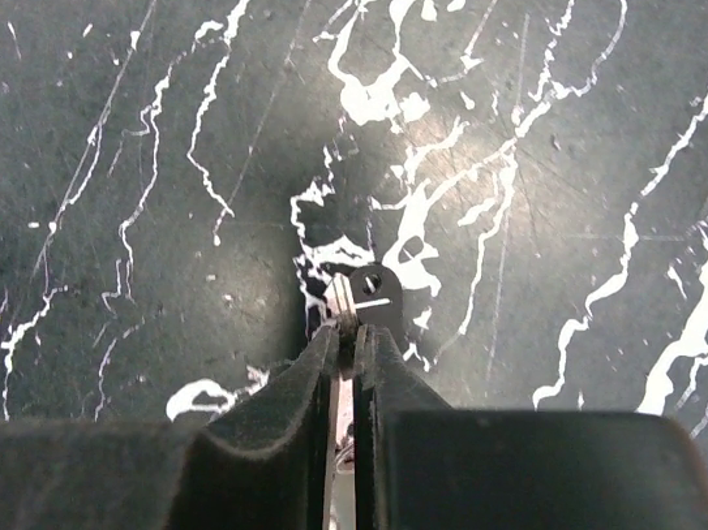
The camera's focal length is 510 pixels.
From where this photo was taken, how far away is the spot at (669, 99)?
6 inches.
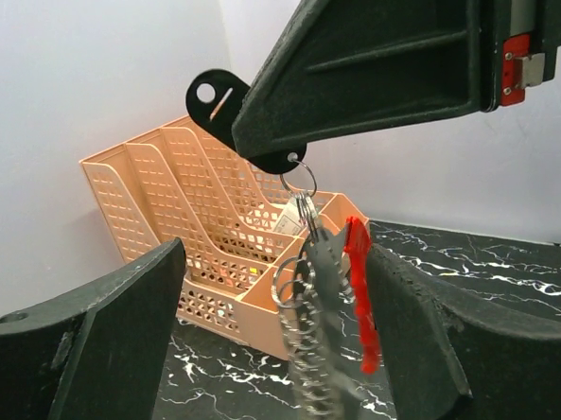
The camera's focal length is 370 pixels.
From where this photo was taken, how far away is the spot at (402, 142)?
28 inches.
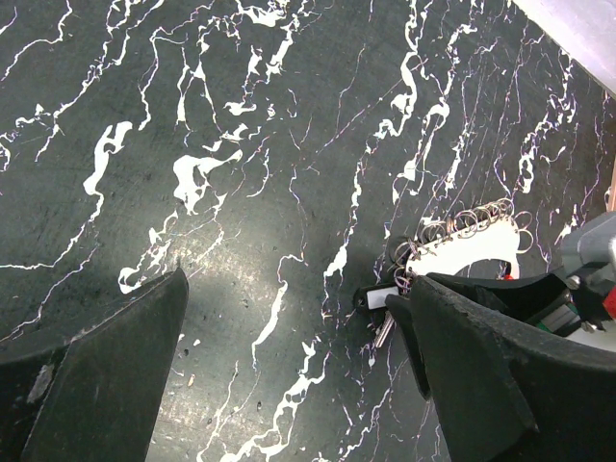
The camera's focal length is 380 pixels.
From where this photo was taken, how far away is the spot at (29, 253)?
8 inches.
